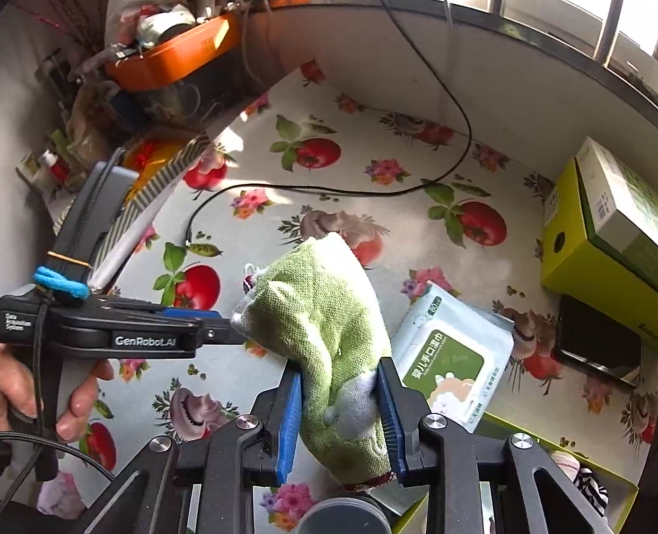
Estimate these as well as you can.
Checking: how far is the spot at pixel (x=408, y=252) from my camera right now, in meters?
0.310
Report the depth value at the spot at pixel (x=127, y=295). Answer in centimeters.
32.7
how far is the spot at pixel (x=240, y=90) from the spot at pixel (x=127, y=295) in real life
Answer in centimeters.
46.4
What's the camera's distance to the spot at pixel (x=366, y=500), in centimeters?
17.0
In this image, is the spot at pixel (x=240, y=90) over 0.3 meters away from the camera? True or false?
true
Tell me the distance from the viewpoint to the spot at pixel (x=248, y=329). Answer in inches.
4.5
